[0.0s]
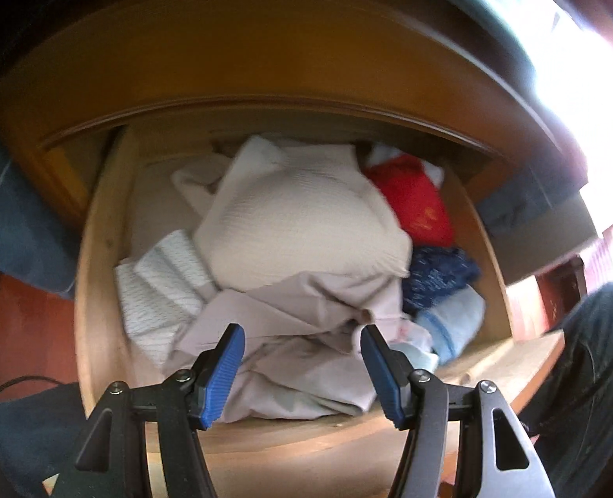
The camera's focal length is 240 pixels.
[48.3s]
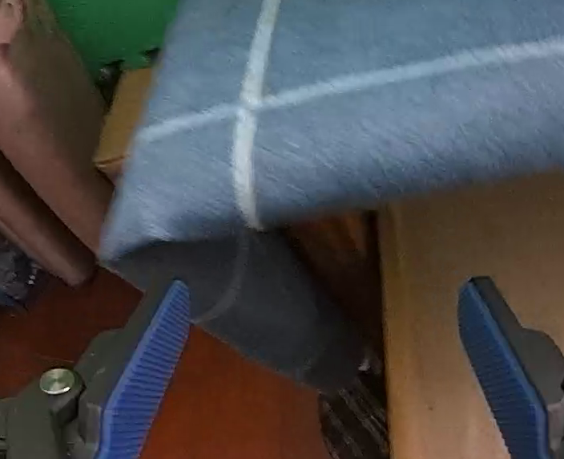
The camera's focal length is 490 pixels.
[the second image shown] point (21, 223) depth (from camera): 68 centimeters.
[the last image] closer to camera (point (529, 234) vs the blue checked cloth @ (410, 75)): The blue checked cloth @ (410, 75).
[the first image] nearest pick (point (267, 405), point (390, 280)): Point (267, 405).
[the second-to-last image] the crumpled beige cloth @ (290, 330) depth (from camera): 16 centimeters.
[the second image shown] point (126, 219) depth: 14 centimeters.
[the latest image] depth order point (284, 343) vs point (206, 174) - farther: Point (284, 343).
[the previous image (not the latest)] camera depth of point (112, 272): 14 centimeters.
